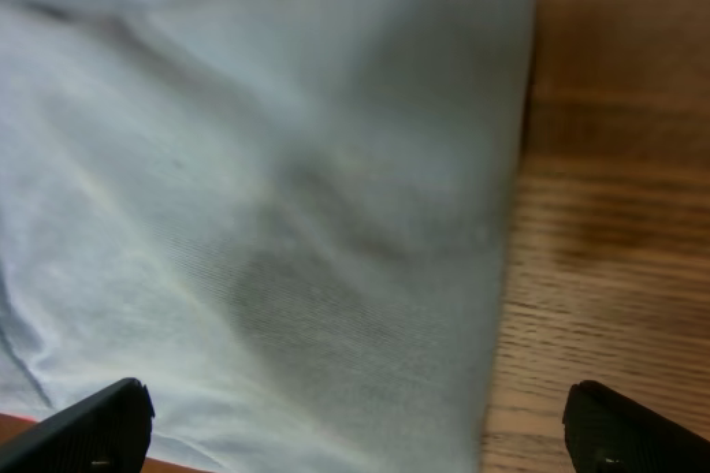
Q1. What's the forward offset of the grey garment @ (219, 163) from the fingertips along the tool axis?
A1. 6.1cm

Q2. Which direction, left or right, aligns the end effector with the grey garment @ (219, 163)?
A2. left

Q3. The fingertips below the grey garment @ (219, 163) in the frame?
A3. yes

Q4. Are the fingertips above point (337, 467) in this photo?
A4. yes

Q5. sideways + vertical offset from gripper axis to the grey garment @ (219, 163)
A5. left: 4.2cm, up: 3.7cm

